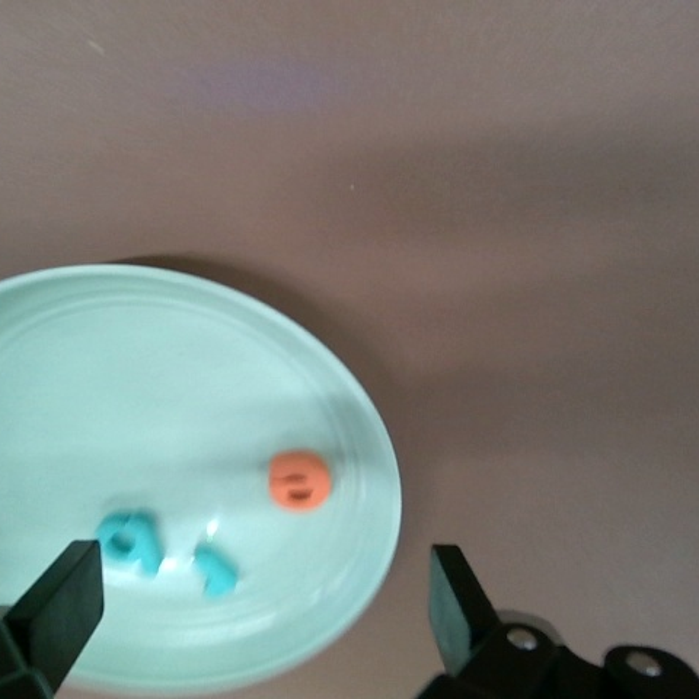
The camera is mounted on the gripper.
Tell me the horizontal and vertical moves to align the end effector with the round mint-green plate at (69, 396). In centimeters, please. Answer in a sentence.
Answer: That's 8.0 cm left and 3.6 cm up.
